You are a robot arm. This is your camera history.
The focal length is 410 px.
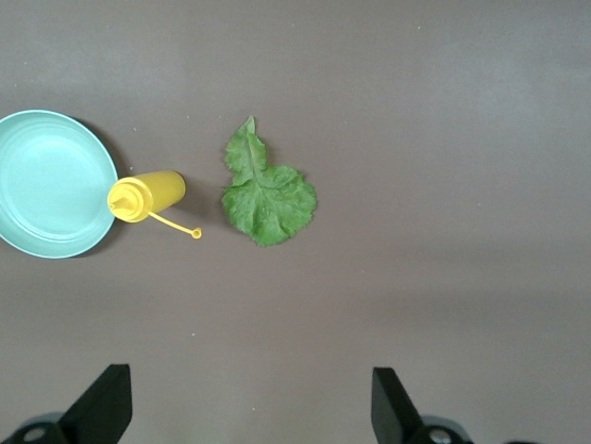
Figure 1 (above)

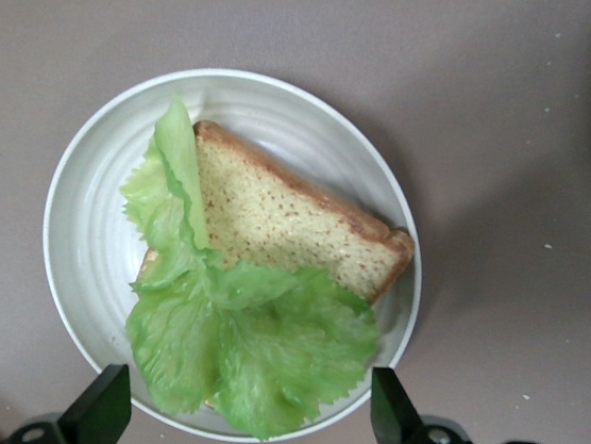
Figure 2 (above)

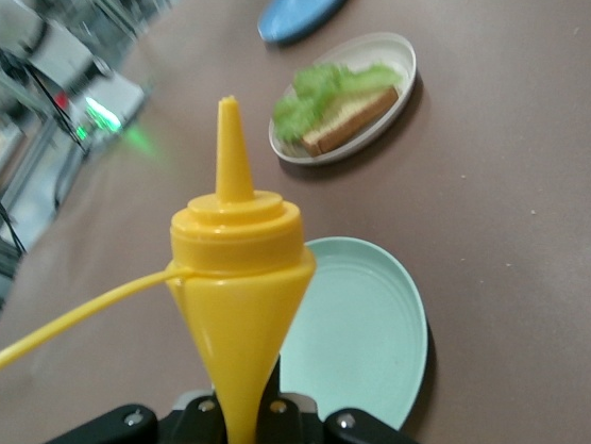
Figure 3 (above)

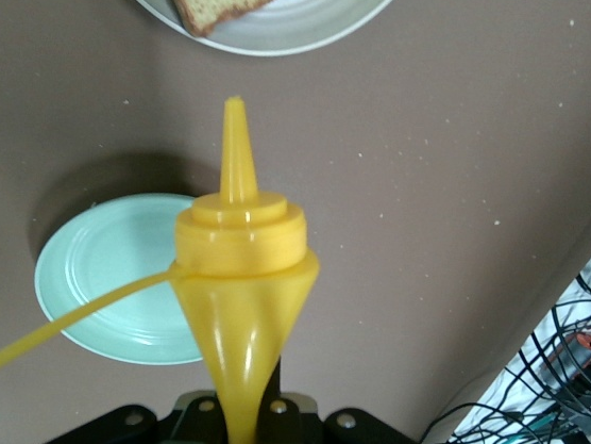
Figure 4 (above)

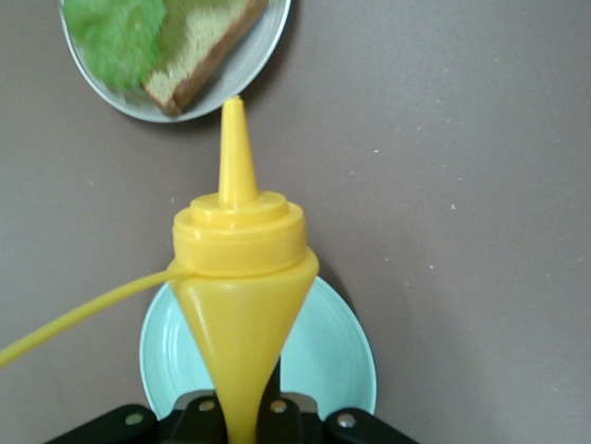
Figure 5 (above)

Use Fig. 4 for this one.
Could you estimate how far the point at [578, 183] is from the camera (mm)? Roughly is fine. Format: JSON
{"result_mm": 402}
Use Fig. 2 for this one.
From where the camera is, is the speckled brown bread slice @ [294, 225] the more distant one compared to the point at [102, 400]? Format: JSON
{"result": true}
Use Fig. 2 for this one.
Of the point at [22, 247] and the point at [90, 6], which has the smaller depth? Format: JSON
{"result": "point at [90, 6]"}
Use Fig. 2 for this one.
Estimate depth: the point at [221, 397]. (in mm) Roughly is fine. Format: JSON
{"result_mm": 208}
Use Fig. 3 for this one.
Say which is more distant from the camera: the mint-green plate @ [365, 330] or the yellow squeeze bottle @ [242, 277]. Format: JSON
{"result": "mint-green plate"}
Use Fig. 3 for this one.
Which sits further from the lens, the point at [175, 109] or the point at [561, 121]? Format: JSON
{"result": "point at [175, 109]"}
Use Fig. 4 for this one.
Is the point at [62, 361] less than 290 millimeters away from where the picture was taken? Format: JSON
{"result": false}
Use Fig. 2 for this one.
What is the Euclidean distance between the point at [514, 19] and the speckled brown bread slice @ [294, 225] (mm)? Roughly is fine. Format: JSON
{"result_mm": 134}
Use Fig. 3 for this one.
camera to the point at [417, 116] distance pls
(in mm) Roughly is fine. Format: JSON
{"result_mm": 436}
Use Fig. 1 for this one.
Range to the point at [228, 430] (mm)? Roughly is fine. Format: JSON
{"result_mm": 639}
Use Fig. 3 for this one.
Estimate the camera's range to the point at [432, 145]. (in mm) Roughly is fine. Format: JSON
{"result_mm": 402}
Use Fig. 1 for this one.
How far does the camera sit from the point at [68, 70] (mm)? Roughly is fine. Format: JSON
{"result_mm": 531}
